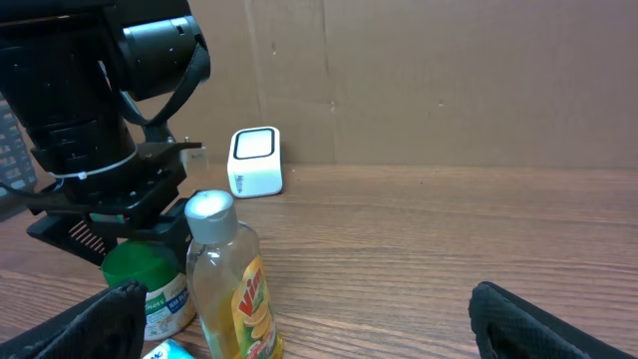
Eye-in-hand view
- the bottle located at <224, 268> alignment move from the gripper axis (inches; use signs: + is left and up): 2.4, -2.8
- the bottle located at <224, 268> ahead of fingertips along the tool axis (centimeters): 9.6
